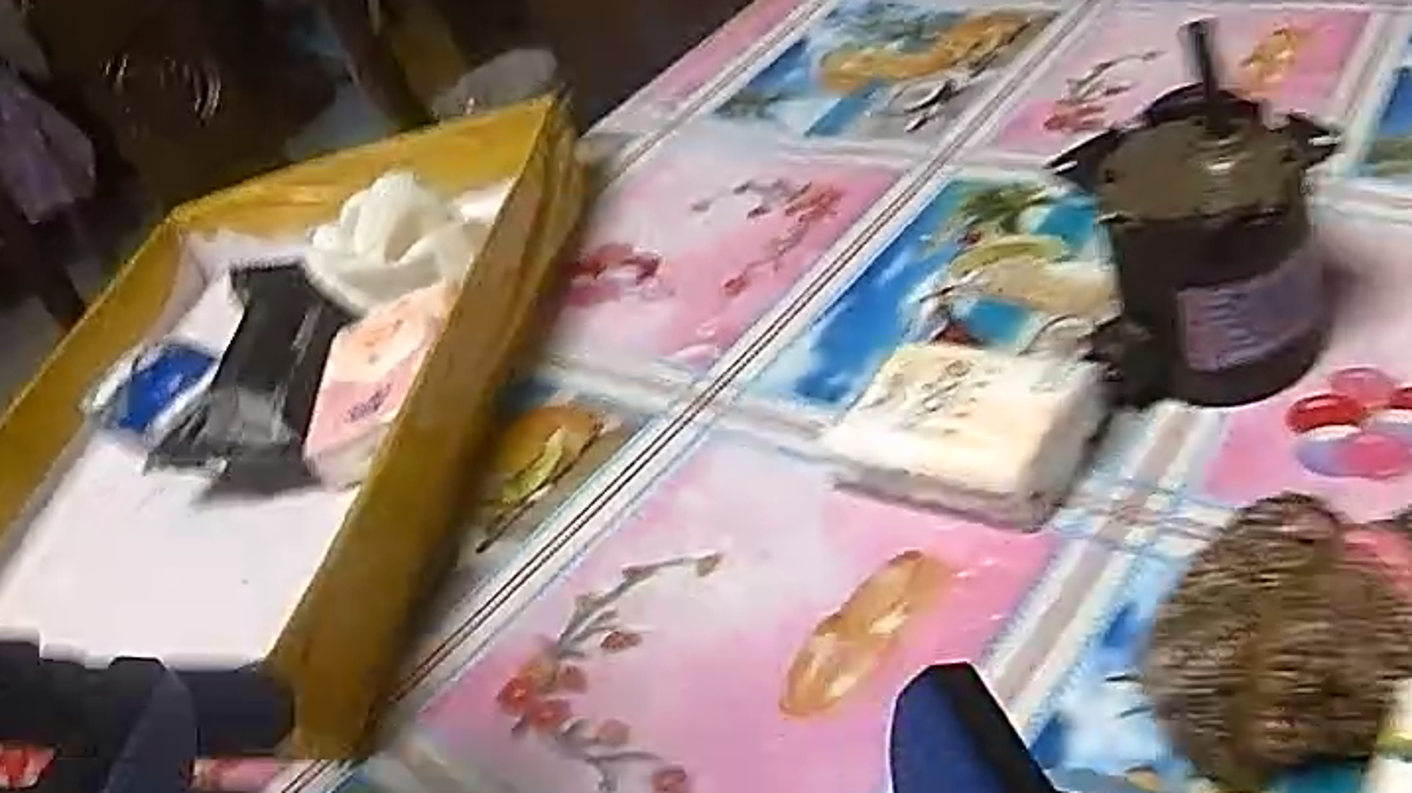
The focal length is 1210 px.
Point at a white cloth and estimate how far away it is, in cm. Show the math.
Position in the image: (392, 229)
Opposite edges: (334, 304), (451, 199)
Size in pixels = sqrt((451 - 334)**2 + (304 - 199)**2) = 157 px
Real size ~ 6.4 cm
Distance = focal length * real size / size in pixels = 1210 * 6.4 / 157 = 49.3 cm
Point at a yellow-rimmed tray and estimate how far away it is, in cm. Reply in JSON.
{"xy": [442, 416], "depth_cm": 39.0}
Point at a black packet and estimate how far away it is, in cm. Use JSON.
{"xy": [264, 376], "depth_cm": 45.3}
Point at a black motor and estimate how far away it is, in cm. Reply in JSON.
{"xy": [1219, 239], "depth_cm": 25.3}
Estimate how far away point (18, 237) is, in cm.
98.8
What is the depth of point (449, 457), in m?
0.391
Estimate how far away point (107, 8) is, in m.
1.007
